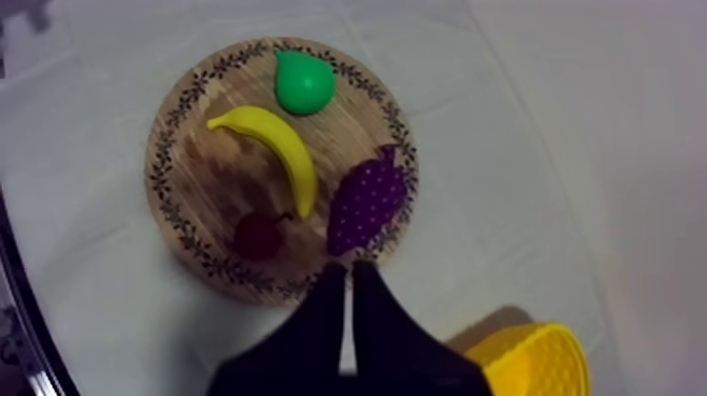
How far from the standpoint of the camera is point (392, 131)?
1.577 ft

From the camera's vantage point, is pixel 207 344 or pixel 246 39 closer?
pixel 207 344

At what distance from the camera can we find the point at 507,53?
0.560 metres

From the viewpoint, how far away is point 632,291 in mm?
528

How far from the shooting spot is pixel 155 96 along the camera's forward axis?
0.404m

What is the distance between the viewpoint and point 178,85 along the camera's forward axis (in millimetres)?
409

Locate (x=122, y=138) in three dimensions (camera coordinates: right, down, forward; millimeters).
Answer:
(-264, -66, 385)

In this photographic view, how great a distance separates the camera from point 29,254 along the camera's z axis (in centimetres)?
33.0

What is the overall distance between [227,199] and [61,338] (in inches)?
9.75

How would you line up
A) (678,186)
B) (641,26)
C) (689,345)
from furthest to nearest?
(689,345) > (678,186) > (641,26)

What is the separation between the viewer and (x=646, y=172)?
1.499 ft

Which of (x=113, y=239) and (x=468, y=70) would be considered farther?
(x=468, y=70)

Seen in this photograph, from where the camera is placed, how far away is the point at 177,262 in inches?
15.24

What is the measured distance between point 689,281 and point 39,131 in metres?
0.860

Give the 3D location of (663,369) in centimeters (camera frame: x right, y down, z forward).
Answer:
(49.9, 28.4, 50.7)

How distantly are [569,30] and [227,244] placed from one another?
1.655 feet

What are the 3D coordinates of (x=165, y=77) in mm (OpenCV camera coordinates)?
(-226, -139, 411)

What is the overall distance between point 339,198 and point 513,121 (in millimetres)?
297

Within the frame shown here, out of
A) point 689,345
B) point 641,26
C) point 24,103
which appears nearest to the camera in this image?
point 24,103

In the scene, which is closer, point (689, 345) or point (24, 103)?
point (24, 103)

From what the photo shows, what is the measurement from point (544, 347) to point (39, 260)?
23.89 inches

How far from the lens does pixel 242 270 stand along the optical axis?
0.402 metres

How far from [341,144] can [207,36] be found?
0.209m
